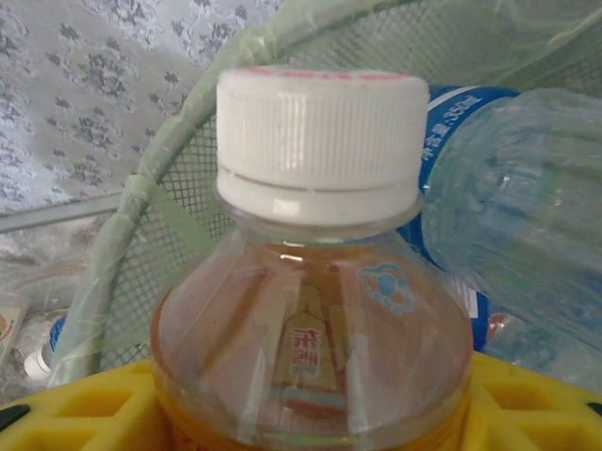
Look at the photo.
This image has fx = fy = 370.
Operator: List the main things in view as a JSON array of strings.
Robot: ["capped bottle with amber contents", "clear bottle with blue label", "mesh basket", "yellow gripper fingers", "floral patterned surface"]
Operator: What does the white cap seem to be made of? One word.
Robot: Plastic
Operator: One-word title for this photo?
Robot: Bottles
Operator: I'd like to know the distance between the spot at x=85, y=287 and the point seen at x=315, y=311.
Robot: 8.5 centimeters
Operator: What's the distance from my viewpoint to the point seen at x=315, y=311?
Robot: 6.2 centimeters
